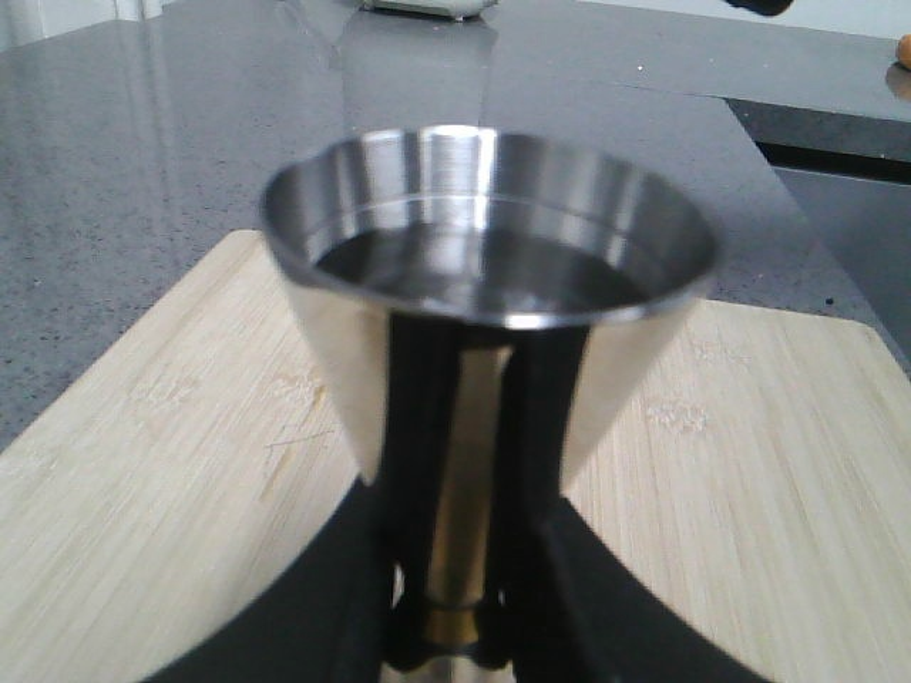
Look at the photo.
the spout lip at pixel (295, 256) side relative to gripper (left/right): Left.
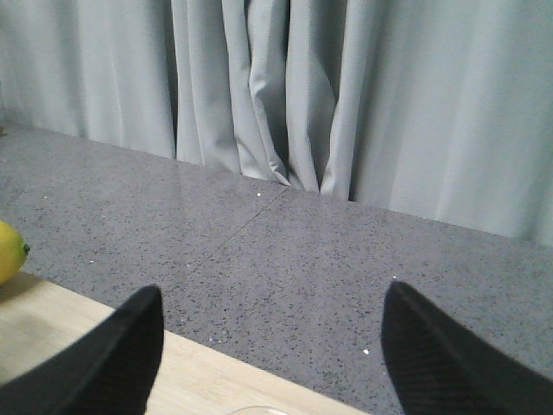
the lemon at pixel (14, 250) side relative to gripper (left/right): Left.
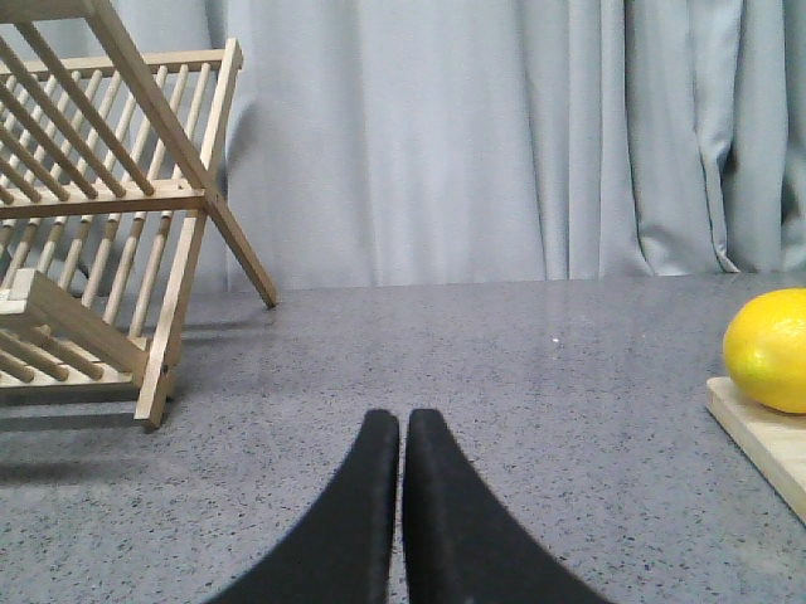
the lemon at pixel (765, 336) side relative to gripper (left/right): Right.
